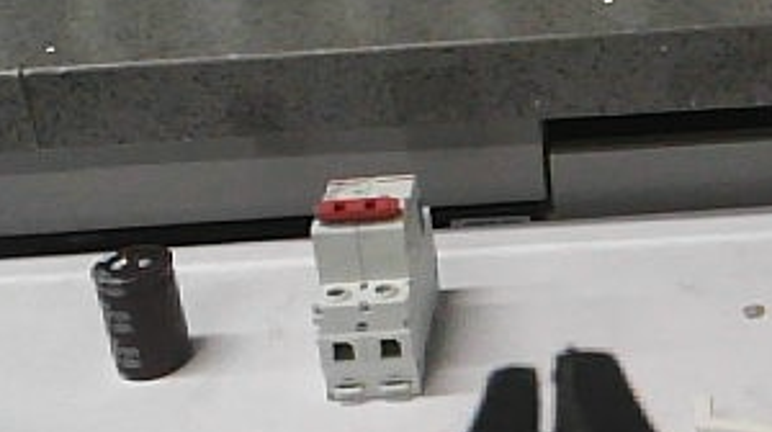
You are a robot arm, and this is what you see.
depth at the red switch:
0.472 m
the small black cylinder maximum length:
0.052 m
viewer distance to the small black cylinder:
0.494 m
